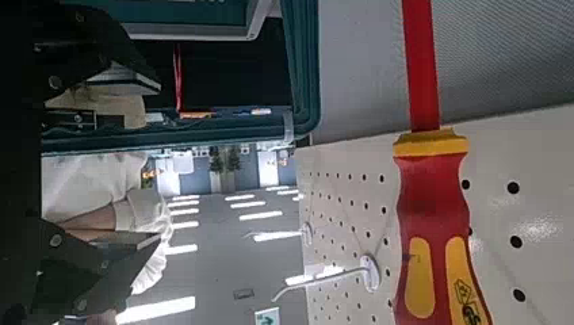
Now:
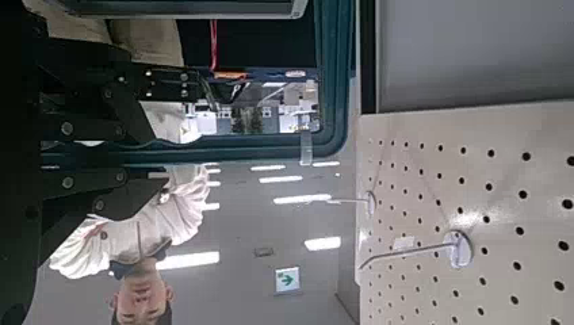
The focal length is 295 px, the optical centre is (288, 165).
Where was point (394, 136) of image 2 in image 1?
[319, 167]
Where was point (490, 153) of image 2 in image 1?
[381, 179]
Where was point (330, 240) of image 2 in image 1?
hidden
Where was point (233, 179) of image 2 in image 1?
[211, 218]
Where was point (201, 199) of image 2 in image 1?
[163, 241]
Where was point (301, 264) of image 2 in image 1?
[281, 304]
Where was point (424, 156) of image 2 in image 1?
[340, 185]
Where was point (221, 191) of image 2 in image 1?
[197, 232]
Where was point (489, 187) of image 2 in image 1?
[384, 211]
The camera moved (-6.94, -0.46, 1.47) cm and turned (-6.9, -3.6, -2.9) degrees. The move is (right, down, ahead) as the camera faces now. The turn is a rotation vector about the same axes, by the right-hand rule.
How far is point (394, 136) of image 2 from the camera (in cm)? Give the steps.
In image 1: (319, 167)
Lens distortion: small
Corrected for the turn = (319, 167) rotated by (6.9, 3.6, 2.9) degrees = (339, 133)
Disparity in x = 339 - 394 = -55 px
Pixels from centre = 339 - 288 = 51 px
Depth = (focal length * move right - pixels from centre * move ahead) / disparity = (295 * (-6.94) - 51 * 1.47) / (-55) = (-2047.3 - 74.97) / (-55) = -2122.27 / (-55) = 38.6 cm
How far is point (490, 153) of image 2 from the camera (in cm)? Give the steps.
In image 1: (381, 179)
Lens distortion: small
Corrected for the turn = (381, 179) rotated by (6.9, 3.6, 2.9) degrees = (402, 149)
Disparity in x = 402 - 490 = -88 px
Pixels from centre = 402 - 288 = 114 px
Depth = (focal length * move right - pixels from centre * move ahead) / disparity = (295 * (-6.94) - 114 * 1.47) / (-88) = (-2047.3 - 167.58) / (-88) = -2214.88 / (-88) = 25.2 cm
